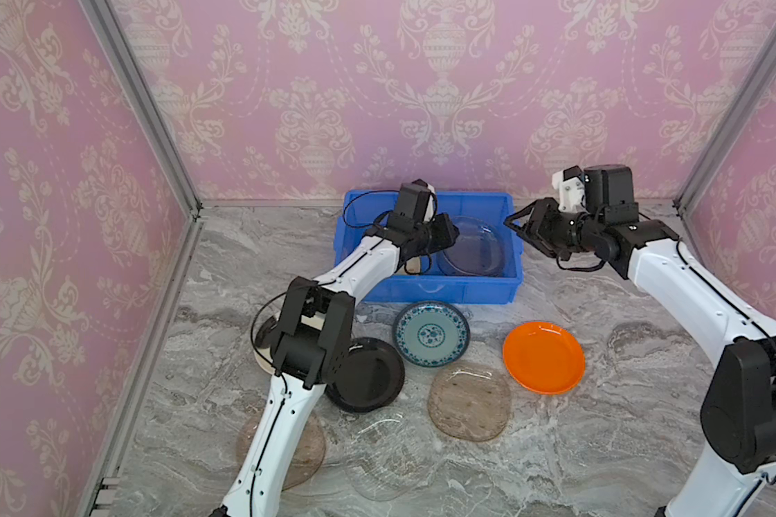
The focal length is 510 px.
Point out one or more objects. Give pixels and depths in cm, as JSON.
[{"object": "black round plate", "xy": [357, 374], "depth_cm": 93.7}]
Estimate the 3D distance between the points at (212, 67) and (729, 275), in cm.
115.7
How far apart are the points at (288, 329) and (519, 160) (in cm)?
71.5
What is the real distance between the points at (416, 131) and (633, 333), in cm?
60.8
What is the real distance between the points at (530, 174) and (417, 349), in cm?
50.5
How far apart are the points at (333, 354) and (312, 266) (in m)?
0.466
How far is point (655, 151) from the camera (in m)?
1.163
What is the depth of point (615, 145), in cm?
115.2
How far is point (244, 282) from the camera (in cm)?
110.0
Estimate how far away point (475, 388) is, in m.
0.940
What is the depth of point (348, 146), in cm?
115.0
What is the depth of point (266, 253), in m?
1.151
